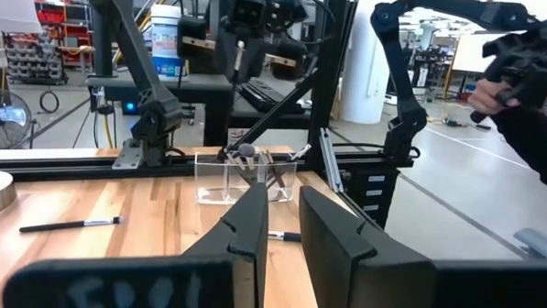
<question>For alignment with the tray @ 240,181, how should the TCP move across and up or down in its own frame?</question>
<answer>48 mm to the left, 193 mm down.</answer>
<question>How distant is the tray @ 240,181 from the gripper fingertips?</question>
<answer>440 mm.</answer>
